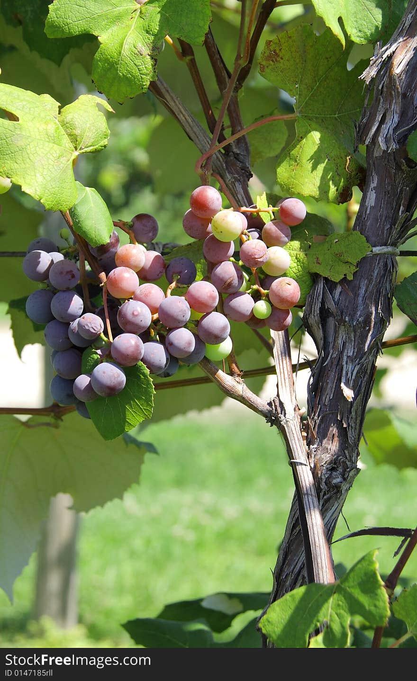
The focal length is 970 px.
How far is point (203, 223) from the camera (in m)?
0.548
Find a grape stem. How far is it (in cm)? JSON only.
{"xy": [238, 135], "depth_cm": 55.8}
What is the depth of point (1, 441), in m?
0.729
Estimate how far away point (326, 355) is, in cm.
56.6
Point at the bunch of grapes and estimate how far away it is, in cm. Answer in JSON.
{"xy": [154, 306], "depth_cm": 53.1}
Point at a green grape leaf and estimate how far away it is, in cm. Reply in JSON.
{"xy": [316, 112], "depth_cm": 58.1}
